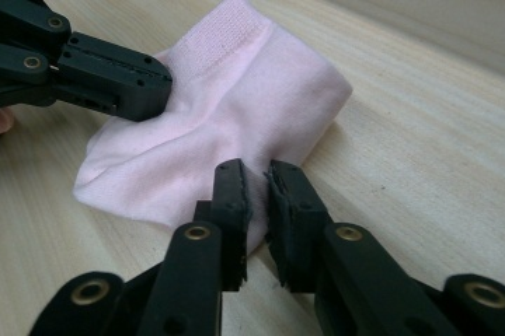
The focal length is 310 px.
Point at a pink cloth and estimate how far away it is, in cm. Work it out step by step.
Position in the image: (260, 95)
Edges: (156, 222), (275, 25)
Span in pixels = √((275 − 156)² + (222 − 25)²) = 230 px
Real span ≈ 7.2 cm
Depth = focal length × real span / span in pixels = 310 × 7.2 / 230 = 9.7 cm
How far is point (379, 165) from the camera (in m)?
0.11
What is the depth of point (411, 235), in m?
0.10
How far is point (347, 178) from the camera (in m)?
0.11
